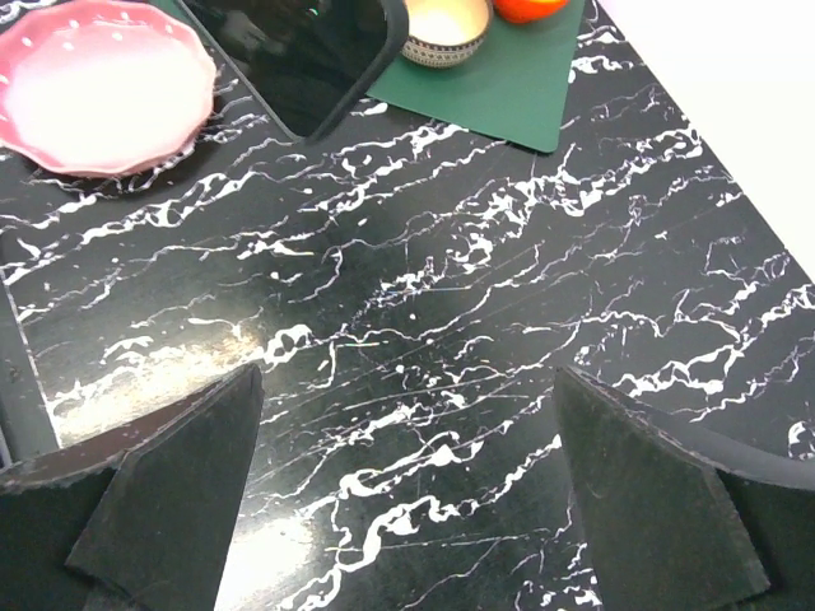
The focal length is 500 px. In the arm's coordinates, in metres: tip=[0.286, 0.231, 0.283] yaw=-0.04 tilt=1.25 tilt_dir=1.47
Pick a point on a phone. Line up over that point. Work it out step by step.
Phone: pixel (310, 56)
Going straight down, the gripper lands at: (352, 458)
Error right in the image ≈ -0.037 m
Error up in the image ≈ 0.117 m
Image right, in the arm's axes = (cos(yaw), sin(yaw)) = (cos(-0.04), sin(-0.04)) = (0.999, -0.040)
Image up, in the arm's axes = (-sin(yaw), cos(yaw)) = (0.040, 0.999)
Move = error right × image right + error up × image up = -0.037 × (0.999, -0.040) + 0.117 × (0.040, 0.999) = (-0.032, 0.118) m
Target = tip + move = (0.286, 0.231) + (-0.032, 0.118) = (0.254, 0.349) m
Length of the move = √((-0.032)² + 0.118²) = 0.122 m
Lined up before moving (within 0.02 m)? 0.122 ≥ 0.02, so no
